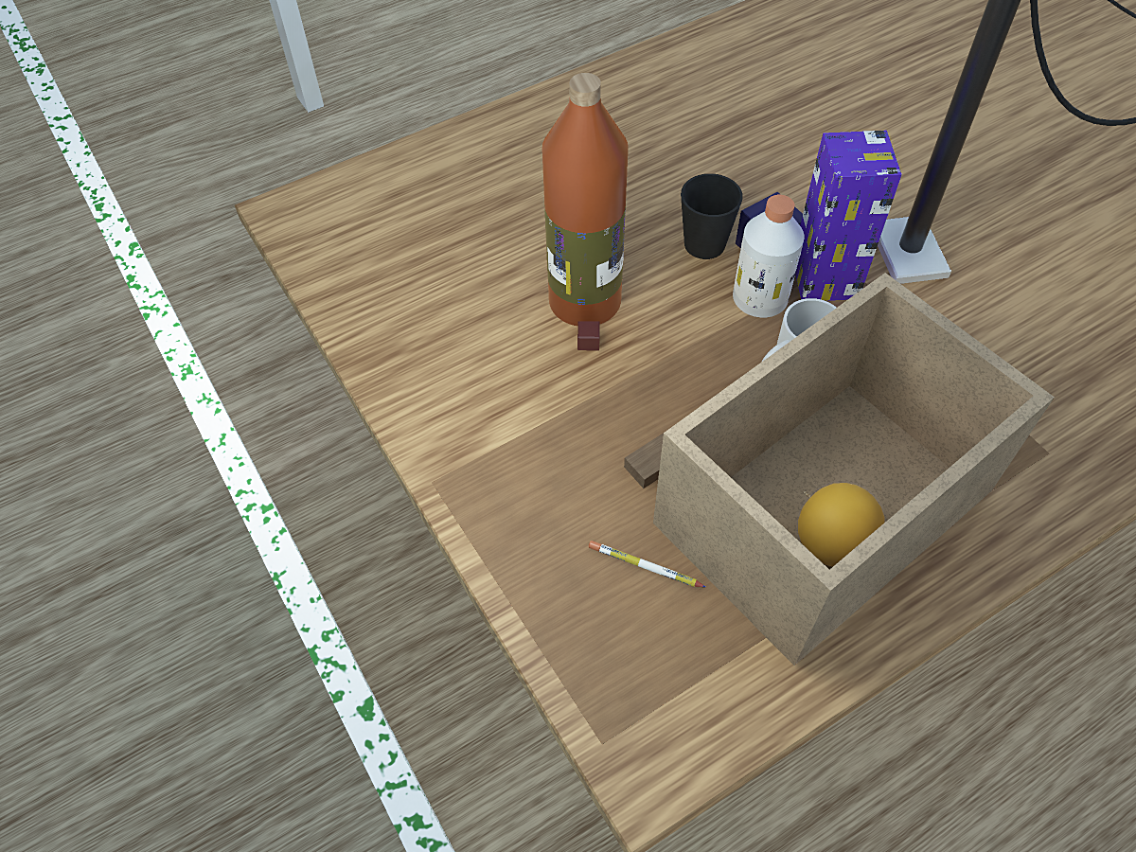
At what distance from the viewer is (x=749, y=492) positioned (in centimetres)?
105.6

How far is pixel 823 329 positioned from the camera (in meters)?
0.964

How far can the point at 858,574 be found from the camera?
848mm

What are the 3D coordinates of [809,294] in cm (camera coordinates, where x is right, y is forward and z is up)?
(28.9, 119.5, 15.6)

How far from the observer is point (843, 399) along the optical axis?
112.1 cm

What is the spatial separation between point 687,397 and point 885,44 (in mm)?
722

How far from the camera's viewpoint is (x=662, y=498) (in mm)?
985

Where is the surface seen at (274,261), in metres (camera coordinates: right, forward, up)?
(-0.368, 1.256, 0.206)

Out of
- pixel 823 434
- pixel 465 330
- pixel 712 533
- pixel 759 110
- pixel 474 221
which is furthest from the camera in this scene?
pixel 759 110

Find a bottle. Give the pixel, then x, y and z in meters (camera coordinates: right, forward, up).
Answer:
(769, 259), at (0.223, 1.113, 0.185)

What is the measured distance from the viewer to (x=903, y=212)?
128.9 cm

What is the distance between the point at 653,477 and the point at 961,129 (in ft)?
1.632

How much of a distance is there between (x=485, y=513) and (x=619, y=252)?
327 millimetres

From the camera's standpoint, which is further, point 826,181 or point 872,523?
point 826,181

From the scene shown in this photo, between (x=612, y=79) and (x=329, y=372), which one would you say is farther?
(x=329, y=372)

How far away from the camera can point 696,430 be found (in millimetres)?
911

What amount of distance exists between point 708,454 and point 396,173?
63.5cm

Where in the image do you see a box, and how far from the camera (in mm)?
(845, 212), 1085 mm

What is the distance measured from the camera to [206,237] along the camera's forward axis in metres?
2.193
